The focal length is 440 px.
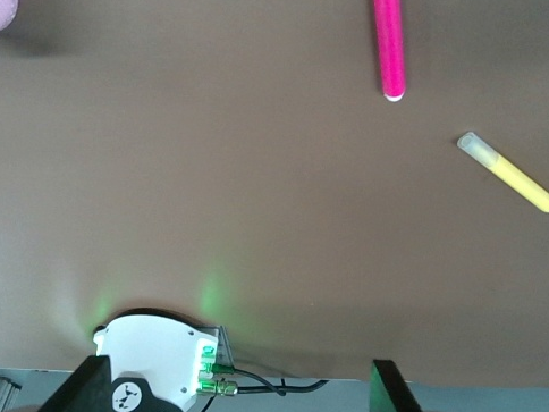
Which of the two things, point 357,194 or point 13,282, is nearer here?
point 357,194

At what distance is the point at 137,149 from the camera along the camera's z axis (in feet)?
1.279

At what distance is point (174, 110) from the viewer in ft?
1.176

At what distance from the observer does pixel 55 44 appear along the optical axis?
1.047 feet

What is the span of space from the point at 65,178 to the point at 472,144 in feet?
1.215

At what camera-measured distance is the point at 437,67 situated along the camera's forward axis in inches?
12.68

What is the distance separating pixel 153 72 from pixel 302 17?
118 millimetres

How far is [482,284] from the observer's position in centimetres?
52.4

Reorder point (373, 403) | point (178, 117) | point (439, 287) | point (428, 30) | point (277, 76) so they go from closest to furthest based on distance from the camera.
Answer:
point (373, 403) → point (428, 30) → point (277, 76) → point (178, 117) → point (439, 287)

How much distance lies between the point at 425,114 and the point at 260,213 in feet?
0.603

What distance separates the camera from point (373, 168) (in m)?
0.396

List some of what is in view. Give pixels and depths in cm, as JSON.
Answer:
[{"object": "pink marker", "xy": [388, 27], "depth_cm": 29.2}]

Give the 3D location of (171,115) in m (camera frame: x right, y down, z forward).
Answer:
(-0.084, -0.074, 0.361)

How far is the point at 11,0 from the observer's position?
0.287 metres

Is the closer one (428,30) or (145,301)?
(428,30)

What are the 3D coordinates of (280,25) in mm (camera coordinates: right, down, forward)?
(4, -123, 304)

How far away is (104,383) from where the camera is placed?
5.91 inches

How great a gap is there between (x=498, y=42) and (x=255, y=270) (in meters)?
0.338
